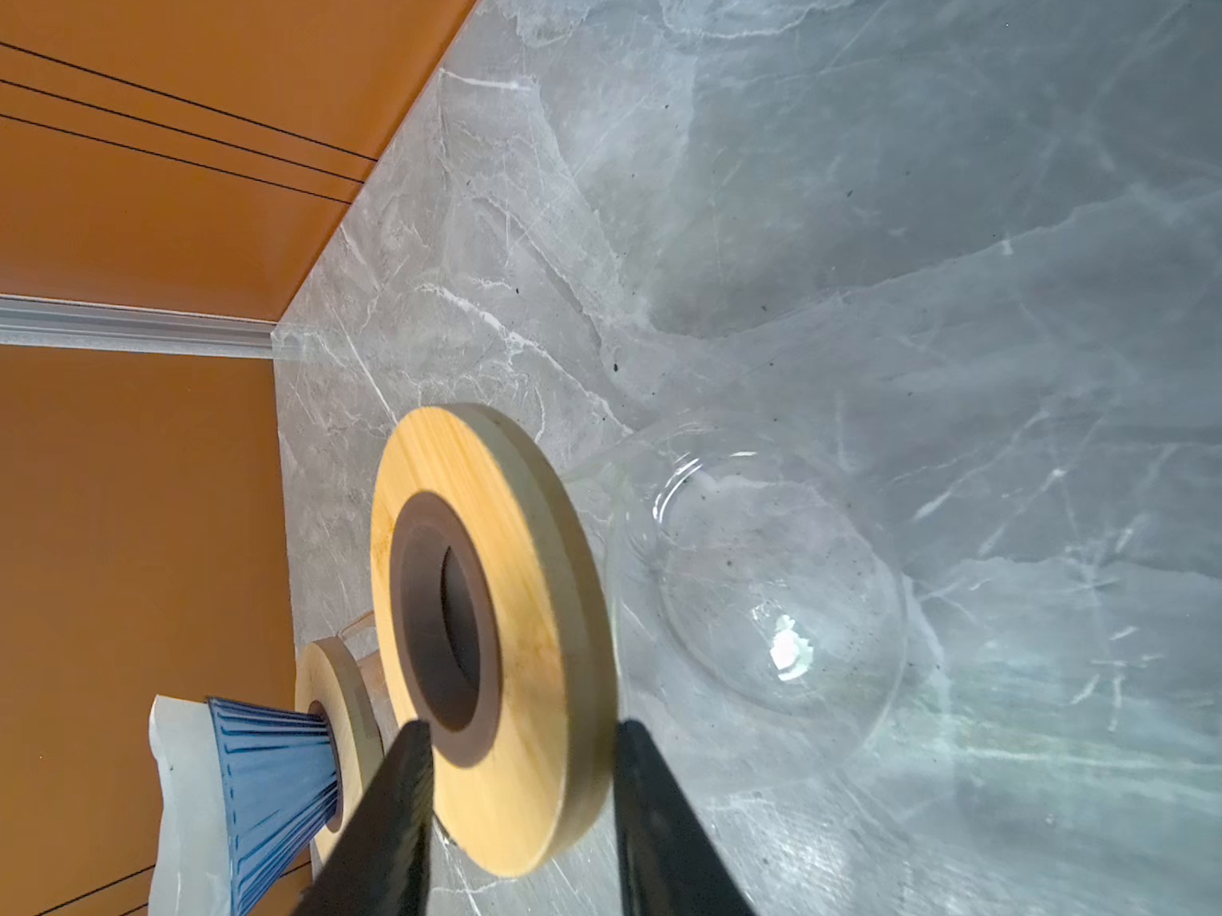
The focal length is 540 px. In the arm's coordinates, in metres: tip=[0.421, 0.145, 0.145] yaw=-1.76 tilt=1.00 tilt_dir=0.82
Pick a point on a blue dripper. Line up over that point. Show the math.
Blue dripper: at (272, 774)
Going straight down, the gripper lands at: (539, 741)
Gap right in the image ≈ -0.191 m
Gap up in the image ≈ -0.092 m
Image right, in the arm's axes = (cos(yaw), sin(yaw)) = (cos(-1.76), sin(-1.76)) = (-0.188, -0.982)
Image up, in the arm's axes = (-sin(yaw), cos(yaw)) = (0.982, -0.188)
Move = gap right × image right + gap up × image up = -0.191 × (-0.188, -0.982) + (-0.092) × (0.982, -0.188) = (-0.054, 0.205) m
Goal = tip + move = (0.421, 0.145) + (-0.054, 0.205) = (0.367, 0.350) m
Distance to move = √((-0.054)² + 0.205²) = 0.212 m
Lined up before moving (within 0.02 m)? 0.212 ≥ 0.02, so no
